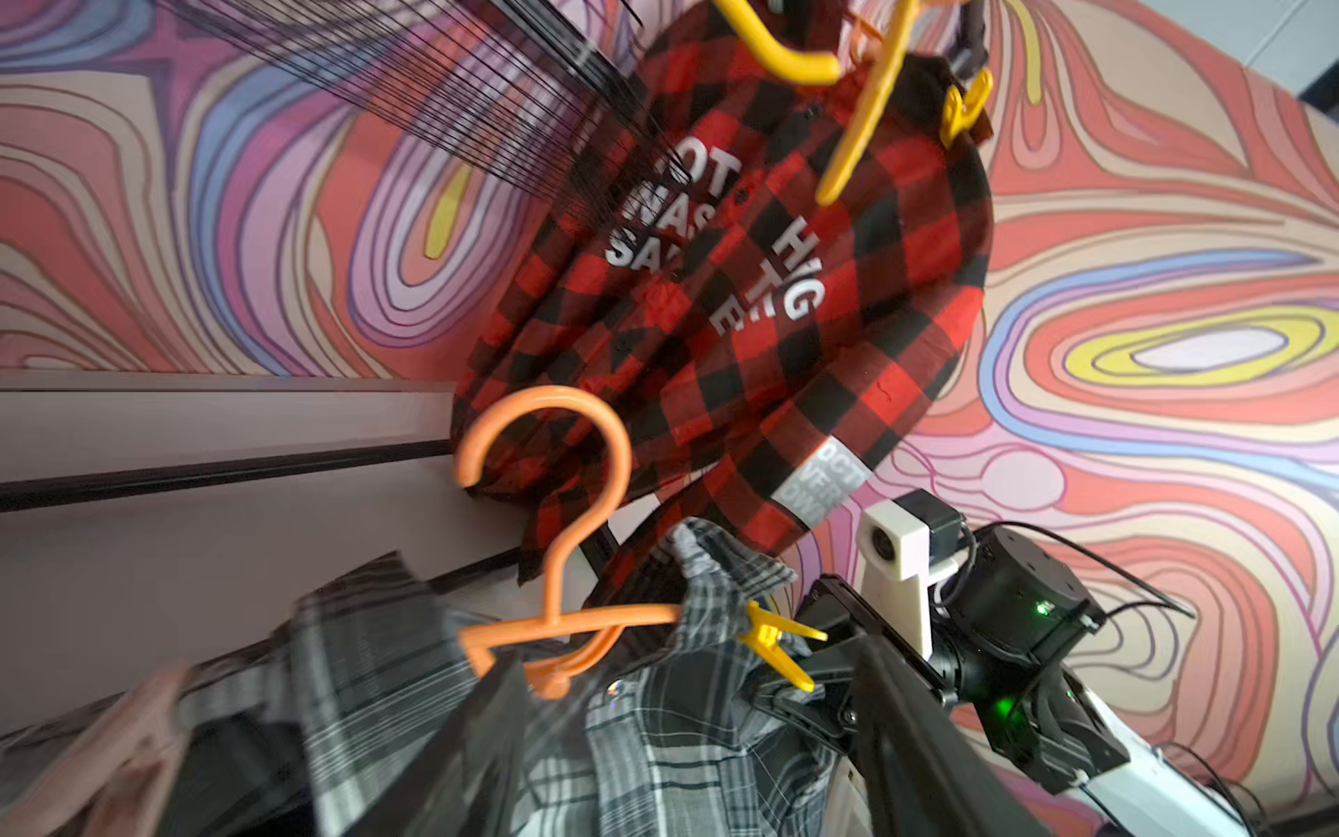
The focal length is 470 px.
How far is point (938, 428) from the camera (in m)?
0.693
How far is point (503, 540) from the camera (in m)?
0.587
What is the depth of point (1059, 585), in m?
0.302
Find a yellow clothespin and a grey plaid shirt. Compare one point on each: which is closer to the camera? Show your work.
Yellow clothespin: pixel (959, 111), depth ≈ 31.5 cm
Grey plaid shirt: pixel (653, 754), depth ≈ 23.8 cm
Compare the depths: 23.8 < 31.5
Answer: grey plaid shirt
